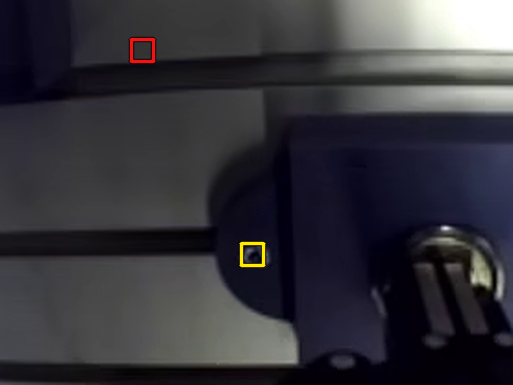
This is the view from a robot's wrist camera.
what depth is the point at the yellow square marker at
20.1 cm
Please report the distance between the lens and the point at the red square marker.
18.6 cm
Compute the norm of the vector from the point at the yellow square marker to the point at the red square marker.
6.5 cm
